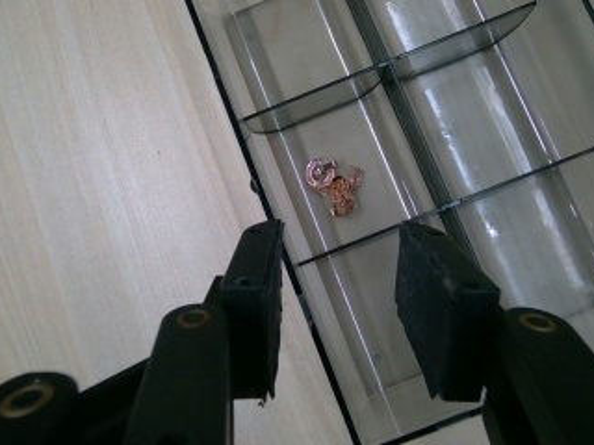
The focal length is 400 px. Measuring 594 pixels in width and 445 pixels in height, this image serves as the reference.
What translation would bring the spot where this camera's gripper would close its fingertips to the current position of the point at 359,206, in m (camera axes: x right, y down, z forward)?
(0.017, -0.013, 0.061)

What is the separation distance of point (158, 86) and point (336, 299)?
126 millimetres

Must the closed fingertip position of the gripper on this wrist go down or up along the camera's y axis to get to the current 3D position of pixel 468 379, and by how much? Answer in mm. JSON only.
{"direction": "down", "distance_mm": 23}

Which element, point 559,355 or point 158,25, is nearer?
point 559,355

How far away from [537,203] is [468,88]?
57 mm

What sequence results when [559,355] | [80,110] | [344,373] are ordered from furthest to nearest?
[80,110], [344,373], [559,355]

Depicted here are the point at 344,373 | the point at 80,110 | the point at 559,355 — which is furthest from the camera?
the point at 80,110

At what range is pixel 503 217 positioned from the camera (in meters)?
0.17

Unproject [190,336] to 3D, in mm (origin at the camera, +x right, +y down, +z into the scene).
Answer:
(-17, 18, 64)

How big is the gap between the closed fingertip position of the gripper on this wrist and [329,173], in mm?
67

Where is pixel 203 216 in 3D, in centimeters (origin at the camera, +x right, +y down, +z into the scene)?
(-4.1, -0.3, 17.9)

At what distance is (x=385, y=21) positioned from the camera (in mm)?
179

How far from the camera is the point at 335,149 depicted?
0.18 meters

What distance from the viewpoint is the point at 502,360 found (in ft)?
0.22

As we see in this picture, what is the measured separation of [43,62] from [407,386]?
0.731ft

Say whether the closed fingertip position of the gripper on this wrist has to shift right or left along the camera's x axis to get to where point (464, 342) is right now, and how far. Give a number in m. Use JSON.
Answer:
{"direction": "right", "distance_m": 0.021}

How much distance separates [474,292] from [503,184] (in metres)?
0.12

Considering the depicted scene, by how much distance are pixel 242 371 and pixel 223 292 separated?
1.7 centimetres

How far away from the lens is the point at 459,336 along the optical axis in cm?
7.2

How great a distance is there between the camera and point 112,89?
0.19 metres

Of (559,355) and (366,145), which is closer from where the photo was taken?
(559,355)

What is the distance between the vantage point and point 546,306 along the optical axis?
0.536ft

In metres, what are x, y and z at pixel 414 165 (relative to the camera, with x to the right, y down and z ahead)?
(0.050, -0.024, 0.172)

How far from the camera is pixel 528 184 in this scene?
0.17 metres

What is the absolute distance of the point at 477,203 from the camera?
0.554 feet

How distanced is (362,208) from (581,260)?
0.301 ft
